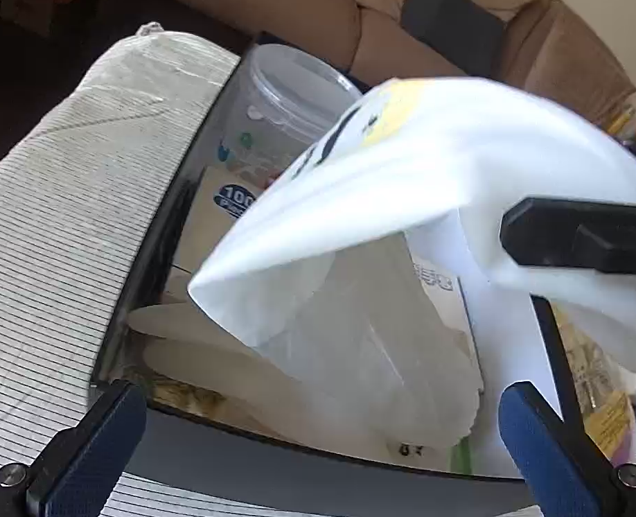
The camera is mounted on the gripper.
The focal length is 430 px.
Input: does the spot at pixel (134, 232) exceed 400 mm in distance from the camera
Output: No
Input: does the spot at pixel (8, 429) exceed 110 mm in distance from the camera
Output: Yes
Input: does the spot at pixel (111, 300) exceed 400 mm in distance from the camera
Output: No
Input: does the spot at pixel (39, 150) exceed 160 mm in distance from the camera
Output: Yes
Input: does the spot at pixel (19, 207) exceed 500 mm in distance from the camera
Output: No
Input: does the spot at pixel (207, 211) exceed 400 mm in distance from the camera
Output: No
